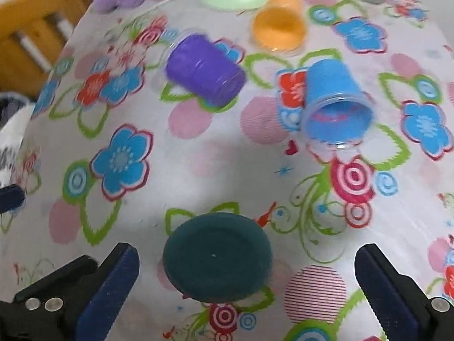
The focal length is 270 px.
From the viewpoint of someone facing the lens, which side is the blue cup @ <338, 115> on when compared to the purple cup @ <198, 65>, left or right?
left
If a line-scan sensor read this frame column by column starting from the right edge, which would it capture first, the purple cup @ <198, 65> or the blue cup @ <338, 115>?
the blue cup
